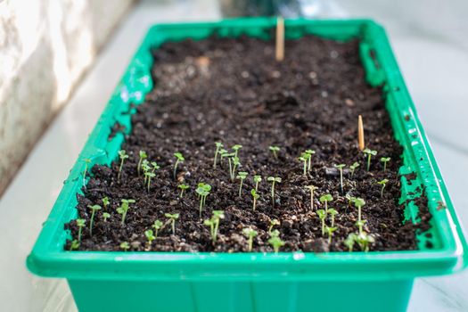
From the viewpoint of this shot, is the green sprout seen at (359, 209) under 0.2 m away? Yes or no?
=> no
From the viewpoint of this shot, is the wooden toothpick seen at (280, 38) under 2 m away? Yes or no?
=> yes
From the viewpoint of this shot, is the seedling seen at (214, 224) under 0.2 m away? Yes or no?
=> no
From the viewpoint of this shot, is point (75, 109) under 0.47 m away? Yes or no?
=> no
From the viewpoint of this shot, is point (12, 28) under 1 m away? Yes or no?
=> yes
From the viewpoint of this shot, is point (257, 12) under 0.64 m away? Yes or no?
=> no
